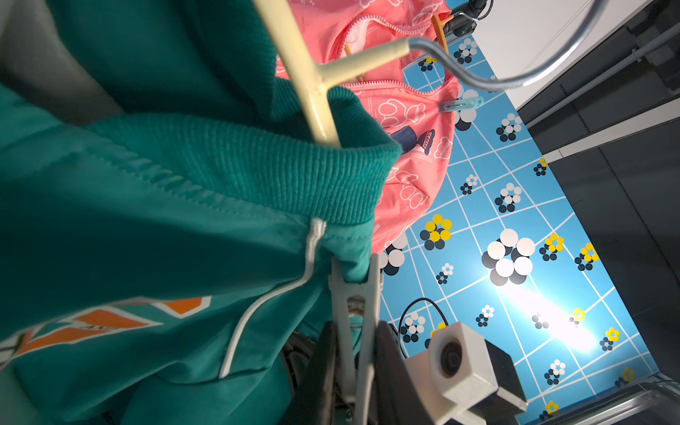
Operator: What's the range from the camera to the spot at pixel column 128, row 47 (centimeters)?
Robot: ~7.1 cm.
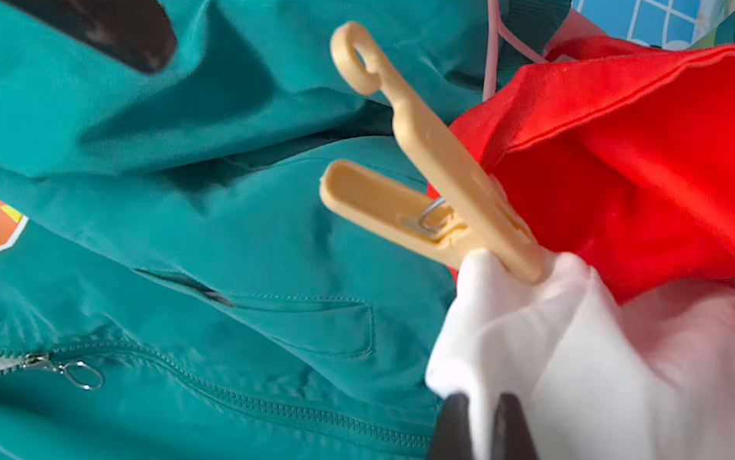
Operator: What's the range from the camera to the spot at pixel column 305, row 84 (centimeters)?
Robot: ~21.9 cm.
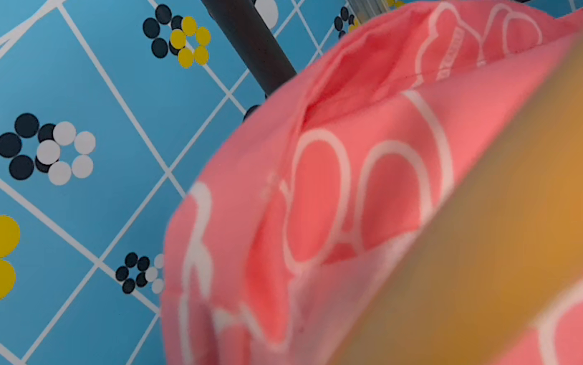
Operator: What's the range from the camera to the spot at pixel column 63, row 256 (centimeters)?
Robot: ~45.2 cm.
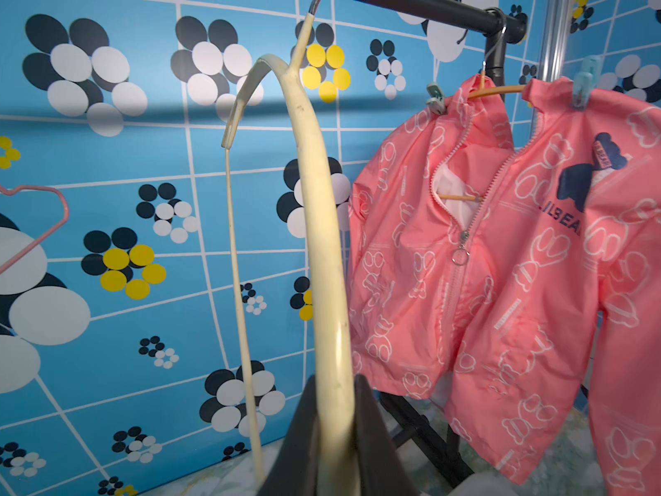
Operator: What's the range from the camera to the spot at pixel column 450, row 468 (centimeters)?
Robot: ~53.1 cm.
